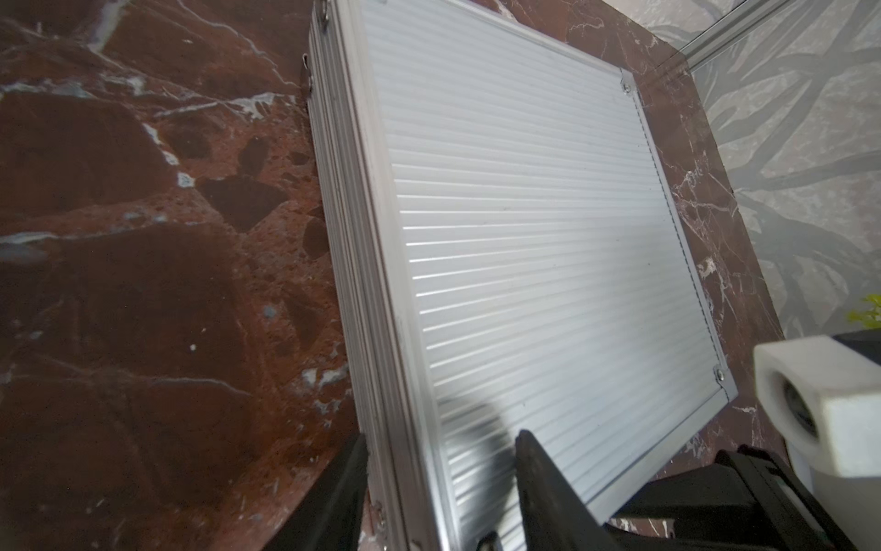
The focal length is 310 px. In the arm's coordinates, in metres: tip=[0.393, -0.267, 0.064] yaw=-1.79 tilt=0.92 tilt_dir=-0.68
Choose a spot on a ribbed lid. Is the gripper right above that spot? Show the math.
Ribbed lid: pixel (588, 395)
Spot straight below the gripper: (438, 448)
Gap right in the picture ≈ 0.061 m
Gap up in the picture ≈ 0.013 m
Picture right, in the arm's axes = (cos(yaw), sin(yaw)) = (cos(-1.79), sin(-1.79)) = (-0.217, -0.976)
Picture up, in the arm's axes = (-sin(yaw), cos(yaw)) = (0.976, -0.217)
Move = gap right × picture right + gap up × picture up = 0.061 × (-0.217, -0.976) + 0.013 × (0.976, -0.217) = (-0.001, -0.062) m
Goal = tip + move = (0.393, -0.267) + (-0.001, -0.062) = (0.392, -0.329) m
Distance to move = √((-0.001)² + (-0.062)²) = 0.062 m
Lined up (within 0.02 m)? 0.062 ≥ 0.02, so no
